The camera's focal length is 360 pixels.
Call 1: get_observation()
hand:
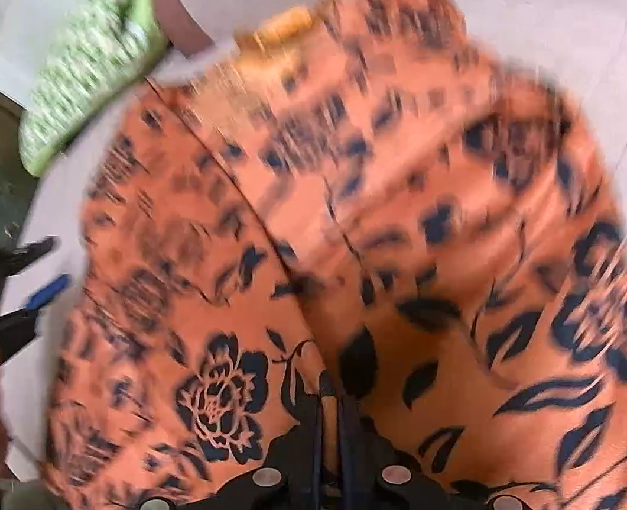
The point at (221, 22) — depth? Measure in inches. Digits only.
18.0

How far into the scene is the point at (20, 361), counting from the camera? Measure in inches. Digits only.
16.1

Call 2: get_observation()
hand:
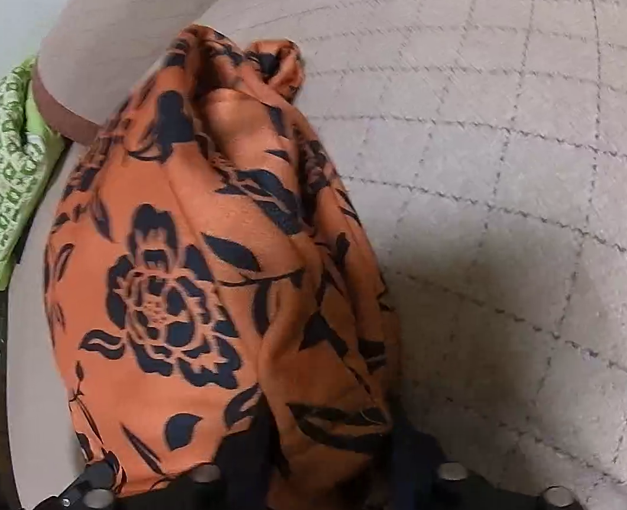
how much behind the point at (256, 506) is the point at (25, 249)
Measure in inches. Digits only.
22.6

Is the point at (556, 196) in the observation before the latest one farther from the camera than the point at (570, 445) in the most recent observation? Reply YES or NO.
YES.

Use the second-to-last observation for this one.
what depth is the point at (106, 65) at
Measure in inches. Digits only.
18.9

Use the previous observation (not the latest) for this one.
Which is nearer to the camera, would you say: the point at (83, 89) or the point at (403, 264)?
point at (403, 264)

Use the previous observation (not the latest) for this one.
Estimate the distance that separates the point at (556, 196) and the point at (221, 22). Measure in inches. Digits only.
20.4

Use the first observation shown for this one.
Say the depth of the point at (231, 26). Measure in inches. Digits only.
18.1

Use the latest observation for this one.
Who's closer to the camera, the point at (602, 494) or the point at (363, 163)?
point at (602, 494)

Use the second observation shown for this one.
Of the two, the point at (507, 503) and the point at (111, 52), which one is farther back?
point at (111, 52)

